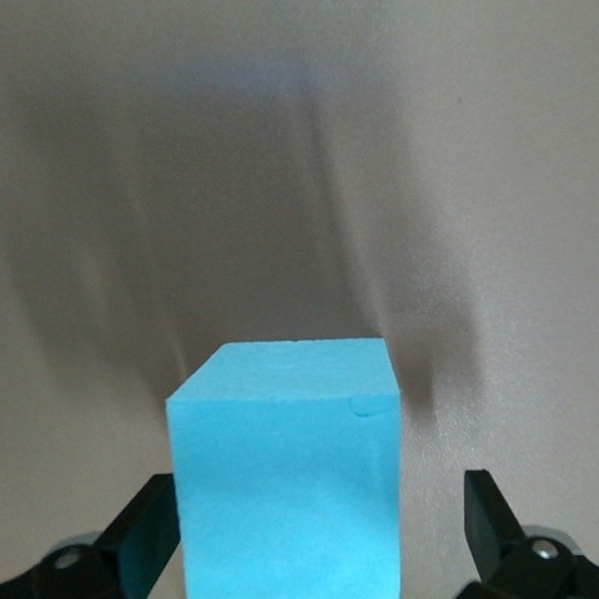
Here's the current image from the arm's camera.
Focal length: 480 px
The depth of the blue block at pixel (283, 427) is 12 centimeters.
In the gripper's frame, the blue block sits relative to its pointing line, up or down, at 3 centimeters up.
